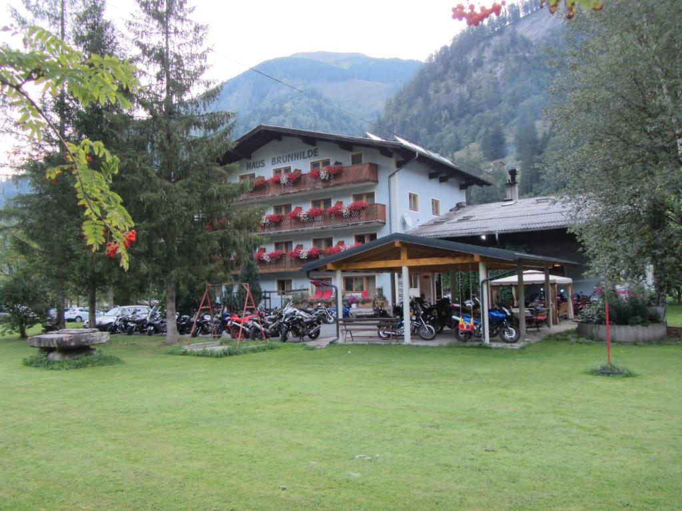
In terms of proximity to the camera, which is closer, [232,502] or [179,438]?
[232,502]

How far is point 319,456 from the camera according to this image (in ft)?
15.4

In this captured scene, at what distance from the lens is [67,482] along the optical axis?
13.6 feet

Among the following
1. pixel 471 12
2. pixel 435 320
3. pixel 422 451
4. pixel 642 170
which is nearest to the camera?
pixel 471 12

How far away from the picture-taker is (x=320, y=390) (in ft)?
26.5

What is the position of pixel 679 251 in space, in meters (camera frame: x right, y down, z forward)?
(7.79, -0.08, 12.65)

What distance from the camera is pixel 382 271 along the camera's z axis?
18047 mm

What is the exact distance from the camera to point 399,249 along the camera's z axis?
15242mm

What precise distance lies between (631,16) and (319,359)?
35.5ft

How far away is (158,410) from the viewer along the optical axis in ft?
22.3

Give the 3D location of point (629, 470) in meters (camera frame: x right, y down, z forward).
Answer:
(2.18, 1.63, 4.16)

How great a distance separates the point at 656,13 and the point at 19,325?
23.2 m

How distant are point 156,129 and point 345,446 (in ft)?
49.1

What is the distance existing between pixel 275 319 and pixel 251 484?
44.0ft

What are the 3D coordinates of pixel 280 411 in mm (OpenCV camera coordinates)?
(-721, 1869, 6566)

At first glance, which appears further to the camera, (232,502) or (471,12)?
(232,502)

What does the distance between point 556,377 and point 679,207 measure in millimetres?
6252

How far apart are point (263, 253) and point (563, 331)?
66.1ft

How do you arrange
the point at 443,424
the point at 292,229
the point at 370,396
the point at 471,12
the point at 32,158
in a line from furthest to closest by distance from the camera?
the point at 292,229 > the point at 32,158 > the point at 370,396 > the point at 443,424 > the point at 471,12

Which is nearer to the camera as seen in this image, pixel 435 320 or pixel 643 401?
pixel 643 401

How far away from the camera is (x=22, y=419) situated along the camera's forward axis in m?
6.50

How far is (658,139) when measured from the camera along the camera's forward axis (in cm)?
1280

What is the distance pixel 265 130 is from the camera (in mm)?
32250
